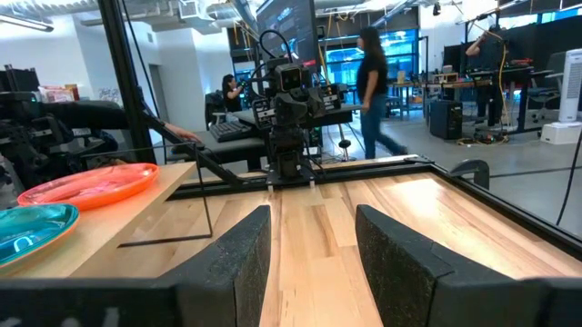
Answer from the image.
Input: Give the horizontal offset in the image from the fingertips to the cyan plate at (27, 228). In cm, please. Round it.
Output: 27 centimetres left.
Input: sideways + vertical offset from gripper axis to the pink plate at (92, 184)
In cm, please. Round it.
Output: 30 centimetres left and 12 centimetres down.
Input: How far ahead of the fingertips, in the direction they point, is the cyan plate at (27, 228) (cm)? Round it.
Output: 15 centimetres.
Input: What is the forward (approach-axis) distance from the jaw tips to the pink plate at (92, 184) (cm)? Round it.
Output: 29 centimetres.
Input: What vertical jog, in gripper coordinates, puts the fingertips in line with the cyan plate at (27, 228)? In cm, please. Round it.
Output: 10 centimetres down.
